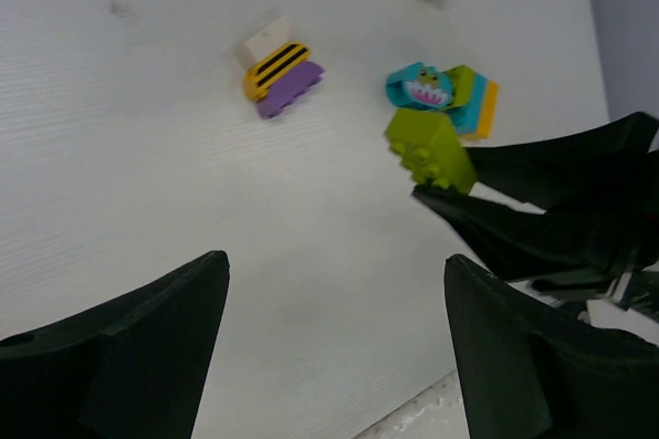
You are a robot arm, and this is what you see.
Q: If a detector's box slid from the purple brick at (305,73) onto the small lime green square brick at (424,138) by mistake, did it slide right or left?
A: Right.
Q: In this photo, which edge of the purple brick at (305,73) faces toward the small lime green square brick at (424,138): left or right?
A: Right.
